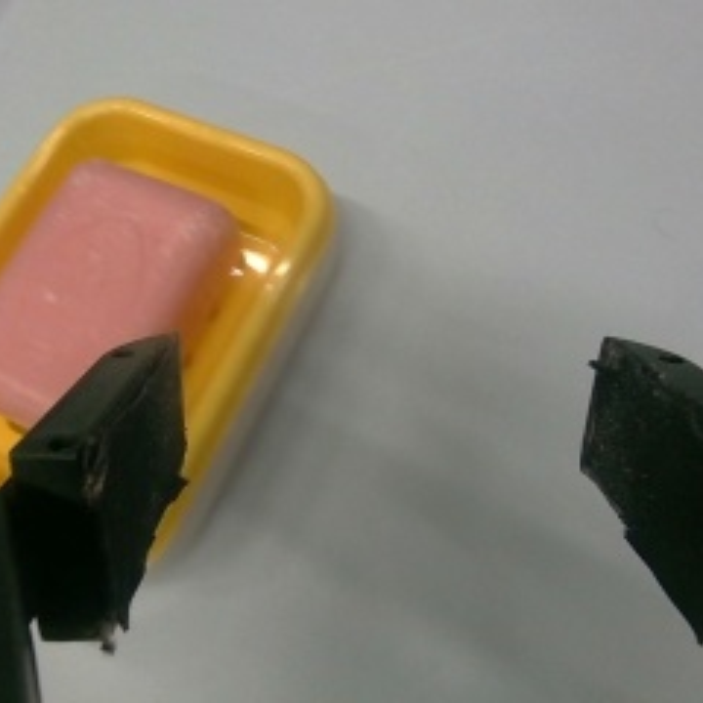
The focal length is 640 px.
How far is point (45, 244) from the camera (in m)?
0.17
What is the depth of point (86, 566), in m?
0.07
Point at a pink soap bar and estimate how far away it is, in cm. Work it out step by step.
Position in the image: (118, 270)
Endpoints: (18, 423), (175, 187)
Size in pixels = √((175 − 18)² + (423 − 187)²) = 283 px
Actual size ≈ 7.6 cm
Depth = focal length × actual size / size in pixels = 640 × 7.6 / 283 = 17.2 cm
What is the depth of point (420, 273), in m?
0.21
